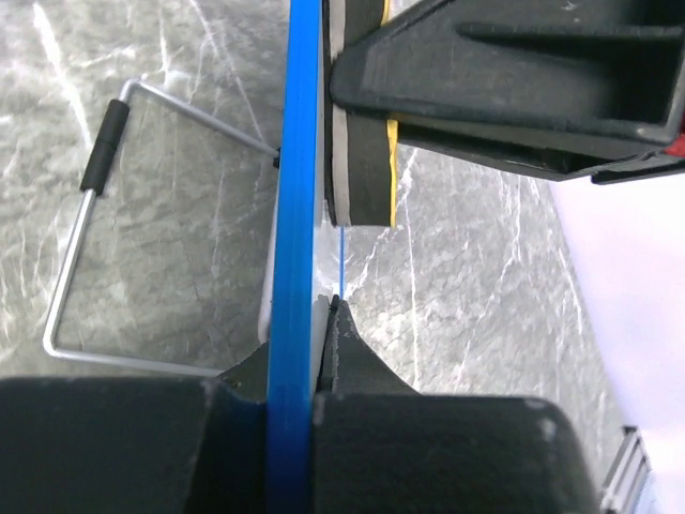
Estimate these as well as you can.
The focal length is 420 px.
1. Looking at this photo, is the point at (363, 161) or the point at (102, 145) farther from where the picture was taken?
The point at (102, 145).
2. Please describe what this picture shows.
A wrist or gripper camera looks past a vertical blue strip and dark gripper parts towards a bent metal frame on a grey, marble-patterned surface.
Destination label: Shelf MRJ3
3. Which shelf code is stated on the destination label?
The stated shelf code is MRJ3.
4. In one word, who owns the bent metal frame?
Unknown
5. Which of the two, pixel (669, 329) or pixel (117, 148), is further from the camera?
Pixel (669, 329).
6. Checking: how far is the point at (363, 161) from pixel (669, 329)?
About 70.1 cm.
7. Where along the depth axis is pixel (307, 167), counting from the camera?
About 7.0 cm.
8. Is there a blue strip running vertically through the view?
Yes, there is.
